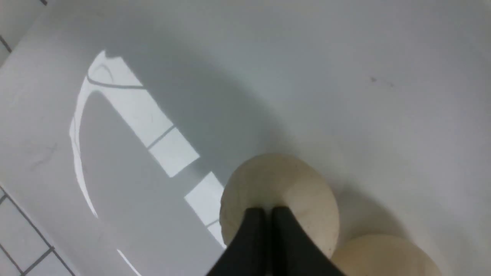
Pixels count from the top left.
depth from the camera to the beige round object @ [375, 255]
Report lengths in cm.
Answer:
approximately 14.2 centimetres
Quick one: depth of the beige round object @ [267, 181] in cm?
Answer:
approximately 11.9 centimetres
